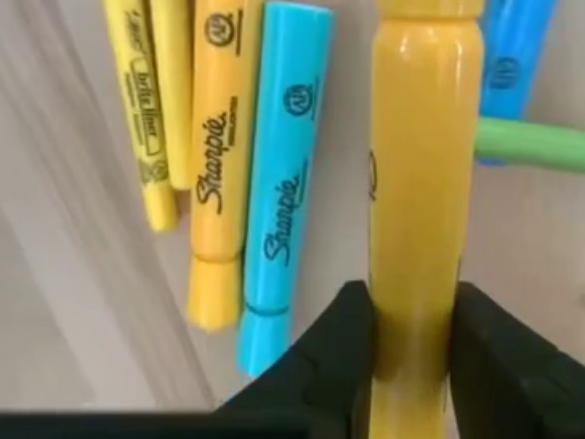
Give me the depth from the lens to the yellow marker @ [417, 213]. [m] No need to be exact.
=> Estimated at 0.09 m.
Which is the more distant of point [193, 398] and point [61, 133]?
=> Looks like point [193, 398].
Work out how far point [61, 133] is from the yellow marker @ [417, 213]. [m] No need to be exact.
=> The distance is about 0.13 m.
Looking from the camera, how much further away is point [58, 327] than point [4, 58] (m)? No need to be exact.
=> Point [58, 327] is farther by 0.04 m.
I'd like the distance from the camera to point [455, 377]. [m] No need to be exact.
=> I'd say 0.09 m.
